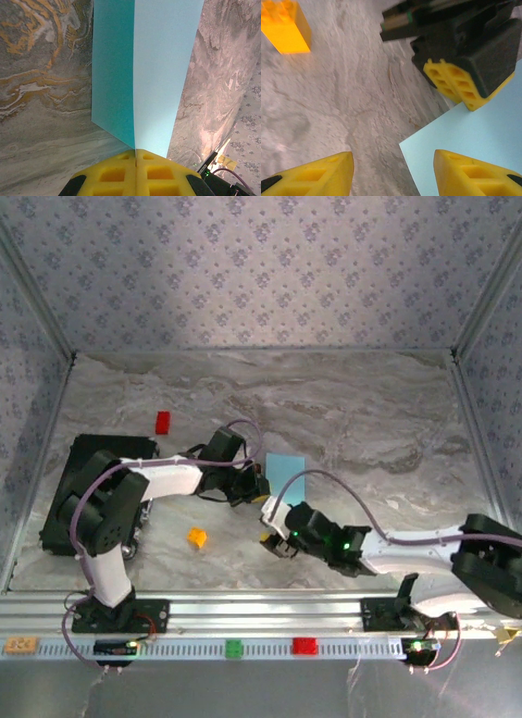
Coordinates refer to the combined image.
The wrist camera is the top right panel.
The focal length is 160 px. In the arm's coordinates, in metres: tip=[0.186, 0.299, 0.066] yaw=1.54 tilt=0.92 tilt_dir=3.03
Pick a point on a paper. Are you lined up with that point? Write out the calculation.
Paper: at (473, 135)
Where the gripper would land if lowered vertically: (388, 165)
Gap right in the image ≈ 0.072 m
Gap up in the image ≈ 0.021 m
Image right, in the arm's axes = (cos(yaw), sin(yaw)) = (cos(1.54), sin(1.54)) = (0.031, 1.000)
Image up, in the arm's axes = (-sin(yaw), cos(yaw)) = (-1.000, 0.031)
Move = gap right · image right + gap up · image up = 0.072 · (0.031, 1.000) + 0.021 · (-1.000, 0.031) = (-0.019, 0.073) m
New position = tip + move = (0.186, 0.299) + (-0.019, 0.073) = (0.167, 0.372) m
Length of the move = √((-0.019)² + 0.073²) = 0.075 m
Lined up (within 0.02 m)? 0.075 ≥ 0.02, so no
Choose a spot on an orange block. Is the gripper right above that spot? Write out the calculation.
Orange block: at (285, 26)
Where the gripper would land if lowered vertically: (388, 165)
Gap right in the image ≈ -0.096 m
Gap up in the image ≈ 0.114 m
Image right, in the arm's axes = (cos(yaw), sin(yaw)) = (cos(1.54), sin(1.54)) = (0.031, 1.000)
Image up, in the arm's axes = (-sin(yaw), cos(yaw)) = (-1.000, 0.031)
Move = gap right · image right + gap up · image up = -0.096 · (0.031, 1.000) + 0.114 · (-1.000, 0.031) = (-0.117, -0.092) m
New position = tip + move = (0.186, 0.299) + (-0.117, -0.092) = (0.069, 0.207) m
Length of the move = √((-0.117)² + (-0.092)²) = 0.149 m
Lined up (within 0.02 m)? 0.149 ≥ 0.02, so no
